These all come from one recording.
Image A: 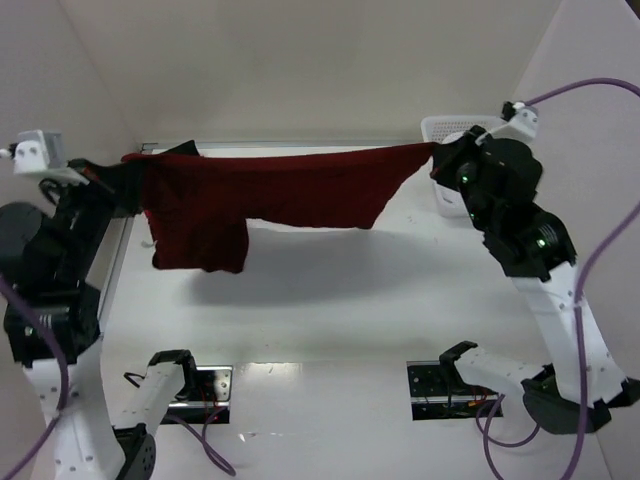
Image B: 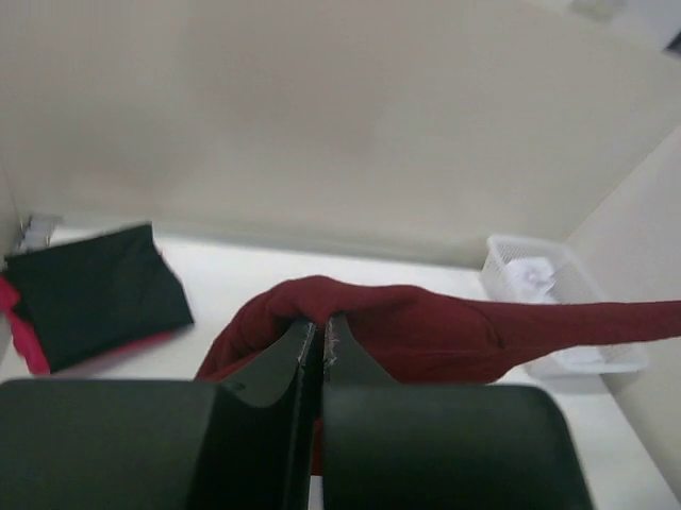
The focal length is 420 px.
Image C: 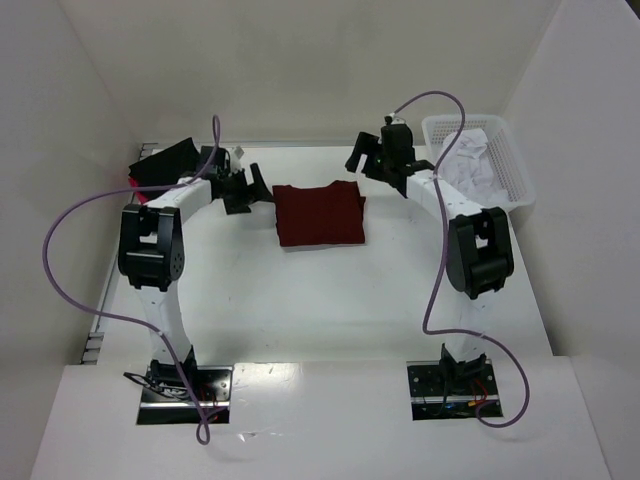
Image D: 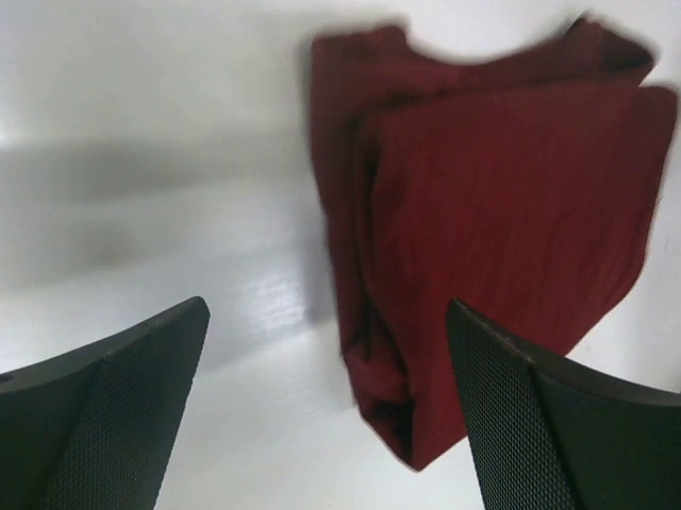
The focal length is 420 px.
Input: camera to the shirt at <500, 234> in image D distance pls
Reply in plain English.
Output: In camera coordinates, the shirt at <500, 234> in image D has a depth of 0.229 m.
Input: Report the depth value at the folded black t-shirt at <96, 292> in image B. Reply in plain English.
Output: The distance between the lens and the folded black t-shirt at <96, 292> in image B is 0.598 m.
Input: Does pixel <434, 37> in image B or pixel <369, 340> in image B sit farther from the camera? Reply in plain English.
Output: Between pixel <434, 37> in image B and pixel <369, 340> in image B, the object deeper in the scene is pixel <434, 37> in image B.
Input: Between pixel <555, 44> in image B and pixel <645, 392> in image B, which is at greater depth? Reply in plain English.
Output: Comparing pixel <555, 44> in image B with pixel <645, 392> in image B, the object at greater depth is pixel <645, 392> in image B.
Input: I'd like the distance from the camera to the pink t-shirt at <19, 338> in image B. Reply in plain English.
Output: The scene depth at the pink t-shirt at <19, 338> in image B is 0.560 m.
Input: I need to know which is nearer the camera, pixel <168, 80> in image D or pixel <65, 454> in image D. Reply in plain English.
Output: Of pixel <168, 80> in image D and pixel <65, 454> in image D, nearest the camera position is pixel <65, 454> in image D.
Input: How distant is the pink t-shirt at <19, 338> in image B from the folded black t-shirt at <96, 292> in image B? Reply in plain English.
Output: The distance of the folded black t-shirt at <96, 292> in image B from the pink t-shirt at <19, 338> in image B is about 0.108 m.
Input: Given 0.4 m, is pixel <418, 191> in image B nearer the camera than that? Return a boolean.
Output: false
